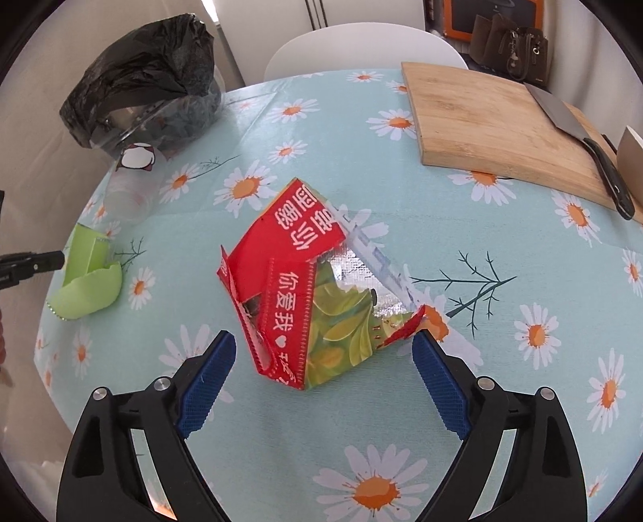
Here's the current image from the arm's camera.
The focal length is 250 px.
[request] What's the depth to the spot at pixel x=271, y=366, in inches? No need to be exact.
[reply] 5 in
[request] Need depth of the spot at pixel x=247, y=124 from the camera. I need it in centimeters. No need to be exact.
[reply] 27 cm
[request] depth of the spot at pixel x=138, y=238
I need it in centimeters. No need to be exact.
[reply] 21 cm
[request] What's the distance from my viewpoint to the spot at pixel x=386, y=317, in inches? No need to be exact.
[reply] 5 in
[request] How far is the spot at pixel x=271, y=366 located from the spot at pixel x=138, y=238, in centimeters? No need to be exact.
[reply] 21 cm
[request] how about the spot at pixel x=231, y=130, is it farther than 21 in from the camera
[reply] no
